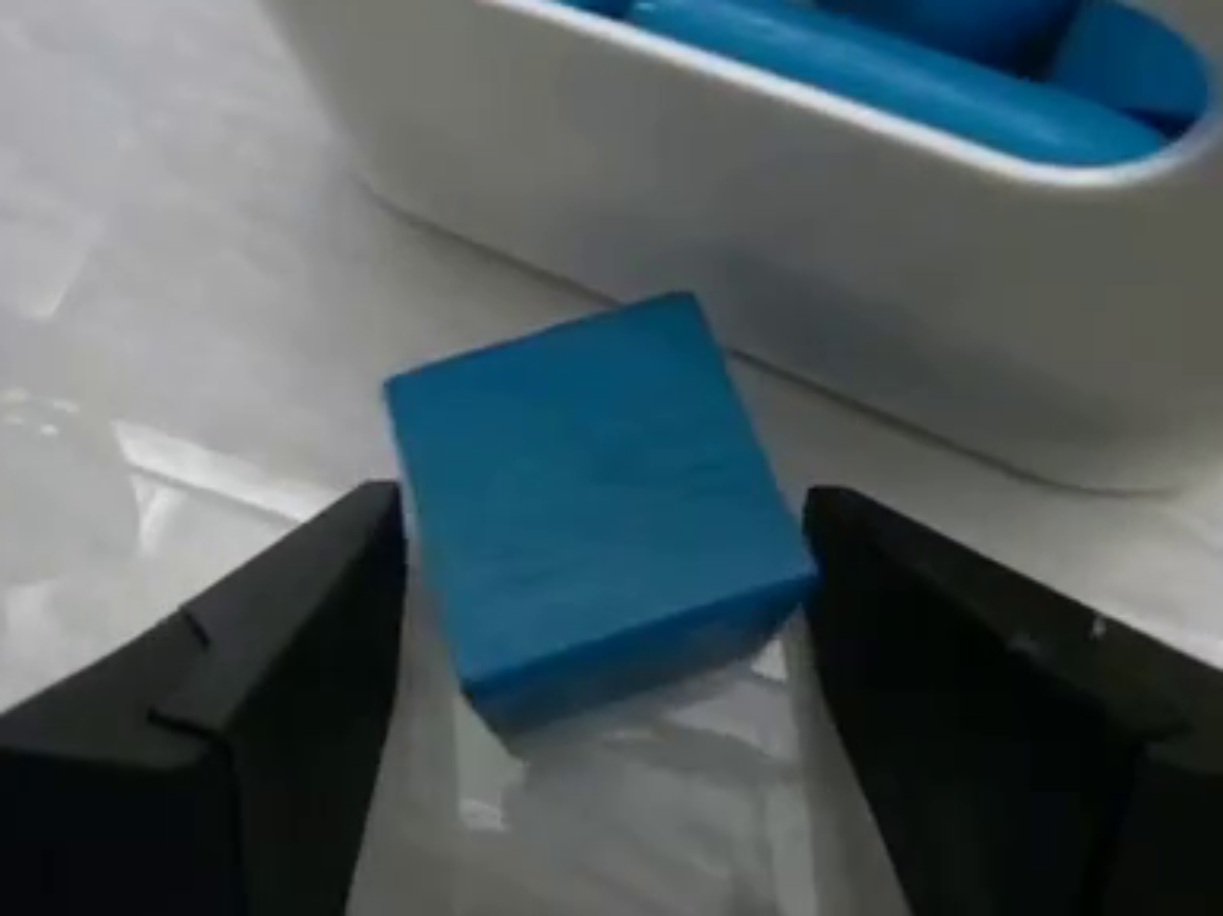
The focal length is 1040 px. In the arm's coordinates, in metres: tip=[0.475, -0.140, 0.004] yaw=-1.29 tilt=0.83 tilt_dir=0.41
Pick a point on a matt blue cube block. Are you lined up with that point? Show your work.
Matt blue cube block: pixel (597, 505)
Going straight down, the gripper lands at: (617, 524)
Offset right in the picture ≈ 0.000 m
Offset up in the picture ≈ -0.005 m
Picture right, in the arm's axes = (cos(yaw), sin(yaw)) = (cos(-1.29), sin(-1.29)) = (0.277, -0.961)
Picture up, in the arm's axes = (-sin(yaw), cos(yaw)) = (0.961, 0.277)
Move = offset right * picture right + offset up * picture up = 0.000 * (0.277, -0.961) + (-0.005) * (0.961, 0.277) = (-0.005, -0.001) m
New position = tip + move = (0.475, -0.140) + (-0.005, -0.001) = (0.470, -0.141) m
Length of the move = sqrt((-0.005)^2 + (-0.001)^2) = 0.005 m
Lined up (within 0.02 m)? 0.005 < 0.02, so yes
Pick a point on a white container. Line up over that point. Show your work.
White container: pixel (841, 191)
Going straight down, the gripper lands at: (617, 524)
Offset right in the picture ≈ 0.020 m
Offset up in the picture ≈ 0.014 m
Picture right, in the arm's axes = (cos(yaw), sin(yaw)) = (cos(-1.29), sin(-1.29)) = (0.277, -0.961)
Picture up, in the arm's axes = (-sin(yaw), cos(yaw)) = (0.961, 0.277)
Move = offset right * picture right + offset up * picture up = 0.020 * (0.277, -0.961) + 0.014 * (0.961, 0.277) = (0.019, -0.015) m
New position = tip + move = (0.475, -0.140) + (0.019, -0.015) = (0.494, -0.155) m
Length of the move = sqrt(0.019^2 + (-0.015)^2) = 0.024 m
Lined up before the move (within 0.02 m)? 0.024 >= 0.02, so no
